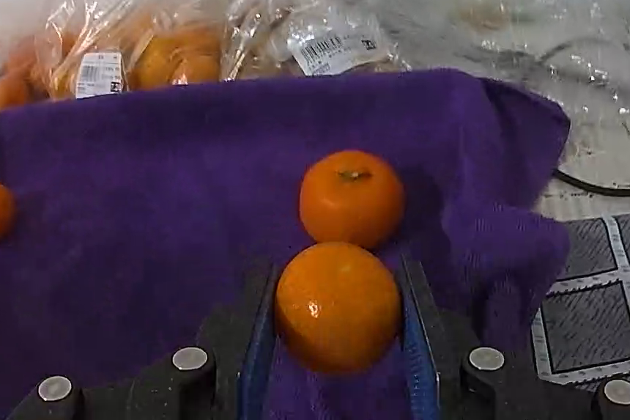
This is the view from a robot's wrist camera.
To fit around the orange at pixel (338, 309), the fingers should spread 2.9 cm.
The real-world distance between the orange at pixel (338, 309) and the purple towel at pixel (147, 201) is approximately 16.6 cm.
Depth-wise, of the orange at pixel (338, 309) and the purple towel, the nearer is the orange.
